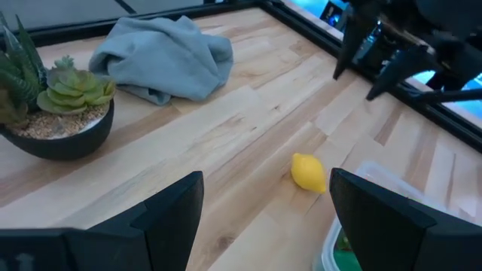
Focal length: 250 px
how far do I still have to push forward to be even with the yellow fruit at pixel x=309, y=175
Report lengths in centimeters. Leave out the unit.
18.6
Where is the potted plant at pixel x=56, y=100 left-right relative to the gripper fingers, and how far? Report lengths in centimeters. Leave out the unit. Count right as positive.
-18.9
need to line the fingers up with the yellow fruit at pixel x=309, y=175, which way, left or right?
right
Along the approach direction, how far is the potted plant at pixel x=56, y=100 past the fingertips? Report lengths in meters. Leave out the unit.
0.131
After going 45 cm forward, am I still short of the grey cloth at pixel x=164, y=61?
Nope.
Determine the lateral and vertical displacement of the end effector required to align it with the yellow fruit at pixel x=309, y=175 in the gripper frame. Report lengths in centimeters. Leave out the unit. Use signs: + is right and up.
[7.5, -10.0]
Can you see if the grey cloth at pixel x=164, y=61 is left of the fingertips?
Yep.
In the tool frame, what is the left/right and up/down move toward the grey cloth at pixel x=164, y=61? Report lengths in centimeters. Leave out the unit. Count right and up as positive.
[-12.6, 4.0]
